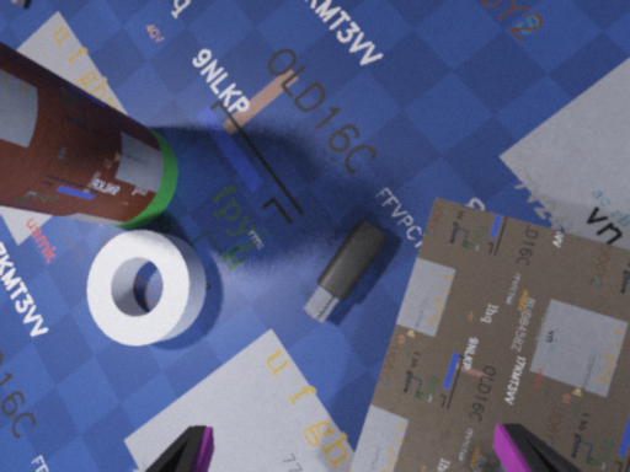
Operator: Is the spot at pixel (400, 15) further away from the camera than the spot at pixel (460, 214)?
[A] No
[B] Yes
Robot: [B]
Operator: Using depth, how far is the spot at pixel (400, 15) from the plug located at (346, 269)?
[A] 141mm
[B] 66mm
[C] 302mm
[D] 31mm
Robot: [A]
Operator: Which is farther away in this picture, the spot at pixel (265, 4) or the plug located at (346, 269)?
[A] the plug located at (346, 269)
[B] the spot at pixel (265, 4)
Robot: [B]
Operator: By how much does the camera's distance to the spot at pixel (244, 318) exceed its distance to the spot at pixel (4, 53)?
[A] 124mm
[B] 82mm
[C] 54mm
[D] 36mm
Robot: [B]
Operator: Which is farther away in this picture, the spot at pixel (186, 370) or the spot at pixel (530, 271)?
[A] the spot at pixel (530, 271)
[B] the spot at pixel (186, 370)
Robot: [B]
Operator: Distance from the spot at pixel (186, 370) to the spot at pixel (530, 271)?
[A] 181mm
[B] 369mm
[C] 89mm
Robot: [A]
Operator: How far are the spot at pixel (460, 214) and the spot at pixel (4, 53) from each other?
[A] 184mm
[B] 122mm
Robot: [A]
